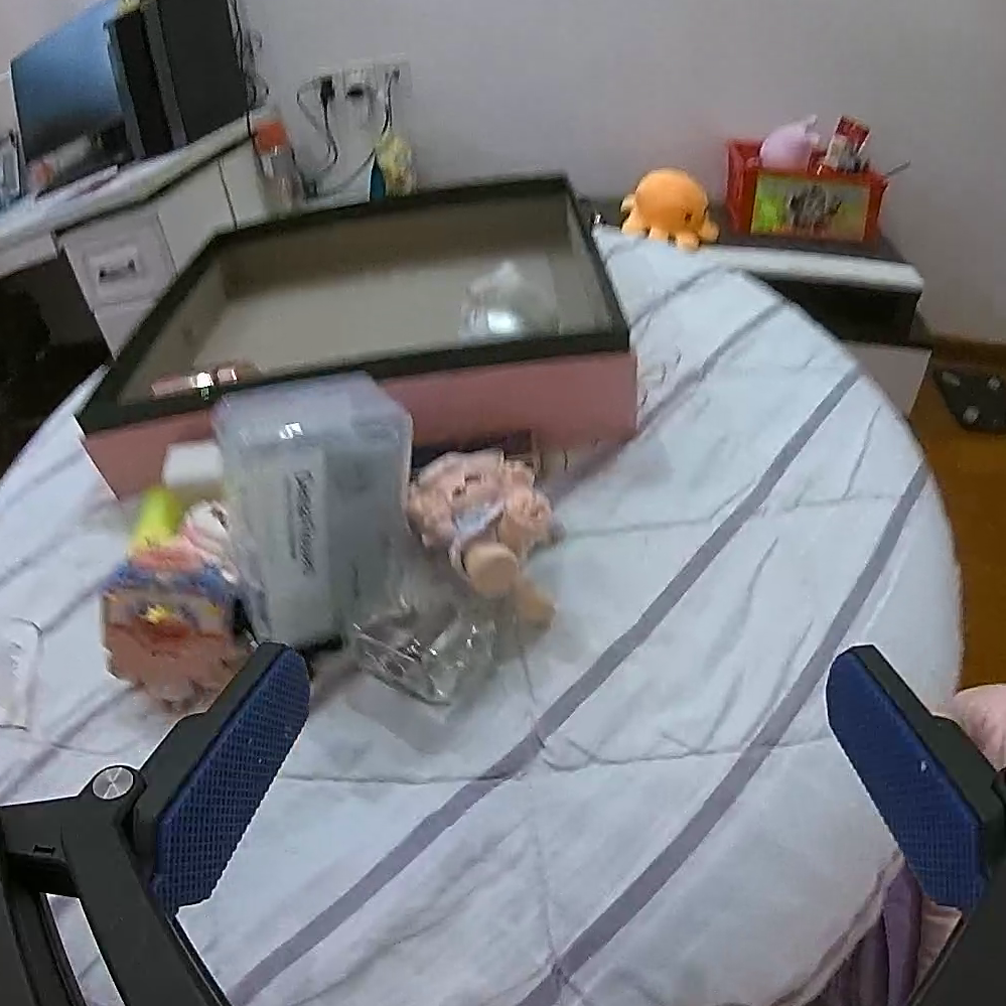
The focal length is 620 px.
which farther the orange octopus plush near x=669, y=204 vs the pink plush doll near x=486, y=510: The orange octopus plush.
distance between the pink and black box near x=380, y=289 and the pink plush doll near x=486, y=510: 0.258 m.
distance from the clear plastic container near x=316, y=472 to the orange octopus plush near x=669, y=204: 1.094 m.
